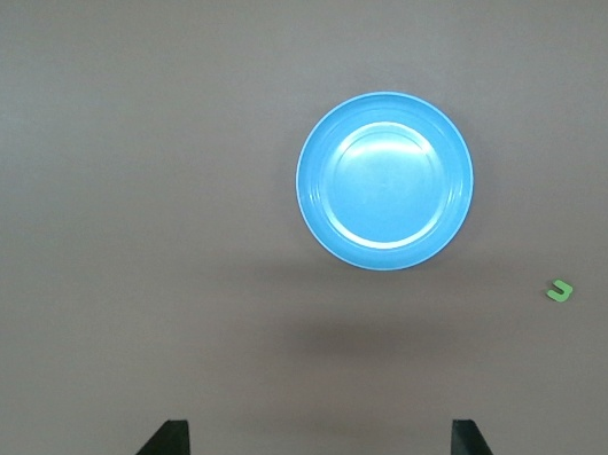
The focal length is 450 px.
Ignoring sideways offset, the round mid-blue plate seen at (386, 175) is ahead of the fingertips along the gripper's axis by 361 mm.
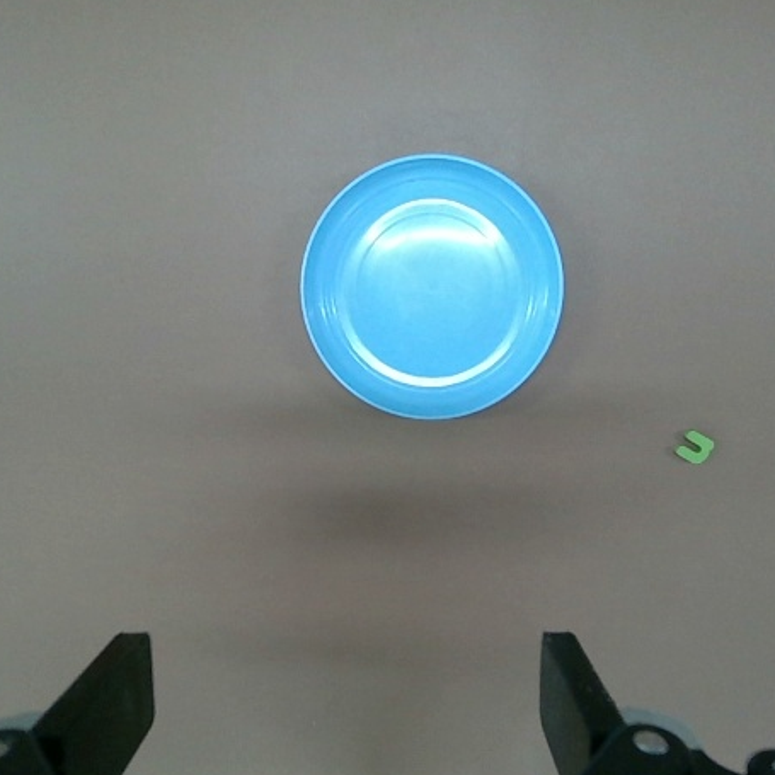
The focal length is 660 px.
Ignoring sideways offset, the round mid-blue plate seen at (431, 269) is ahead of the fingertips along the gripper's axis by 359 mm.
